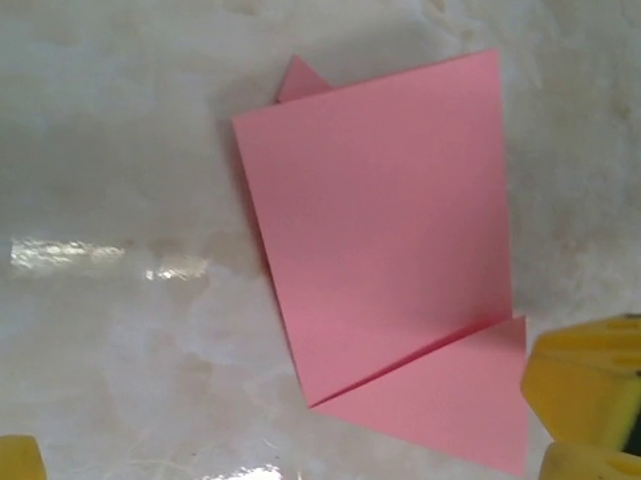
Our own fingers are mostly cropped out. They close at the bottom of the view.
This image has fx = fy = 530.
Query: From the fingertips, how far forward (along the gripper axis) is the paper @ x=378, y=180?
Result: Roughly 10.3 centimeters.
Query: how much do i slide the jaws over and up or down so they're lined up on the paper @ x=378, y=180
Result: Right by 2.9 centimeters; up by 2.3 centimeters.
